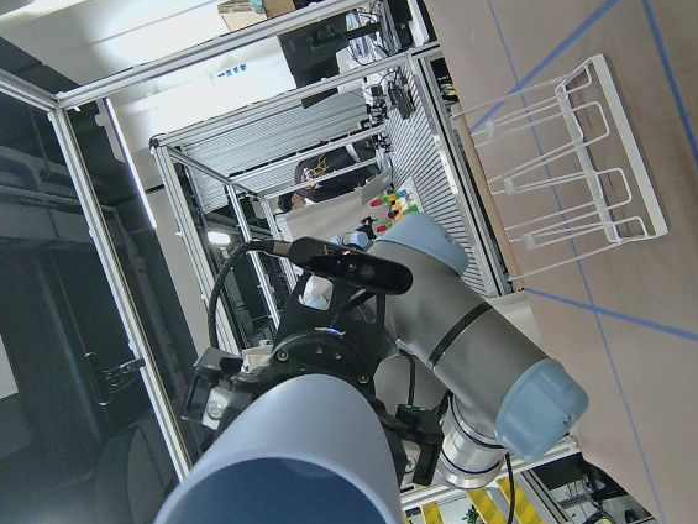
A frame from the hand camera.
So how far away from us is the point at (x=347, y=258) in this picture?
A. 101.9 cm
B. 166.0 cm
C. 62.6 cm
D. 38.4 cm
D

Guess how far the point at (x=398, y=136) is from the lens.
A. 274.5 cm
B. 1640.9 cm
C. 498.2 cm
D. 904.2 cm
A

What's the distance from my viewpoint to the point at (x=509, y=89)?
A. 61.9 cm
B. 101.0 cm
B

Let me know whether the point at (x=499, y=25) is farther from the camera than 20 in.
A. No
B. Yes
B

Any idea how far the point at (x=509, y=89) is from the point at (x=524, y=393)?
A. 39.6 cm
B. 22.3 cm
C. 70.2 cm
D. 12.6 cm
C

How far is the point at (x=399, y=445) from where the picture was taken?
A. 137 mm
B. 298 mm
B

